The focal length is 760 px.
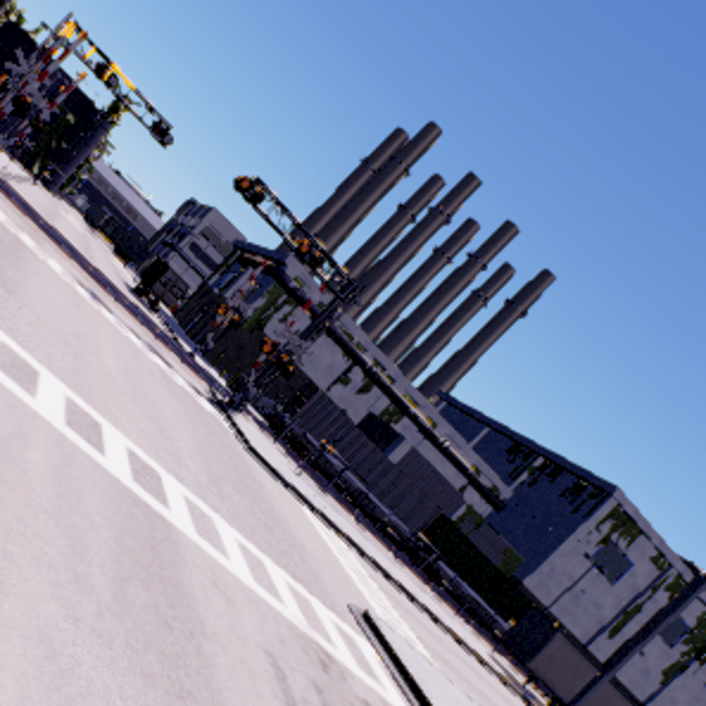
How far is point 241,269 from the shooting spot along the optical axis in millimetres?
74959

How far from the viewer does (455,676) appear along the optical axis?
24.0 metres

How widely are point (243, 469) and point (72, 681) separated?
18907 mm

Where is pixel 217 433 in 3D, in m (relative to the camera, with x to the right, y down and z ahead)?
(-4.89, 2.94, 26.31)

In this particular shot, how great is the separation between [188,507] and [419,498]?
126 feet

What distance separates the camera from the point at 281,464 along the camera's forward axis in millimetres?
34253

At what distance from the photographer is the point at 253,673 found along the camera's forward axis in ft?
28.1

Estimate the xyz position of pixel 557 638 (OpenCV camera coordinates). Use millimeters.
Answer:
(10473, 15233, 40813)

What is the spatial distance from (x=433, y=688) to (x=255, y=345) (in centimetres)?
4791

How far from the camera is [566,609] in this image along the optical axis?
6656cm

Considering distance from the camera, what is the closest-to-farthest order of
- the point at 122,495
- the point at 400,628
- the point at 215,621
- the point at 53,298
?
the point at 215,621, the point at 122,495, the point at 53,298, the point at 400,628

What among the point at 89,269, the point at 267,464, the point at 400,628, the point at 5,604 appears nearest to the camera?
the point at 5,604

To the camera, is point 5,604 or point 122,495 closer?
point 5,604

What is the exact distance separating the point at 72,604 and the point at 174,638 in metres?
1.63

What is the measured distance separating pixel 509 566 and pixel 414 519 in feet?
62.7

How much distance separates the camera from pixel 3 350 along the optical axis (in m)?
11.5

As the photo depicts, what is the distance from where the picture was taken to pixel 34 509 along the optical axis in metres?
7.23

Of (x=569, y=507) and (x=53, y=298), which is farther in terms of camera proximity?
(x=569, y=507)

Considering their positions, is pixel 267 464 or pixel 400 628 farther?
pixel 267 464

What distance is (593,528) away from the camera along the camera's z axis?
65.6 meters

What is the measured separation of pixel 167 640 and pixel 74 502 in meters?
2.13

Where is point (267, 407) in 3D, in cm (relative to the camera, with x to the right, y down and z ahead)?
(-717, 463, 6059)

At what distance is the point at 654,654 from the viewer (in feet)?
233
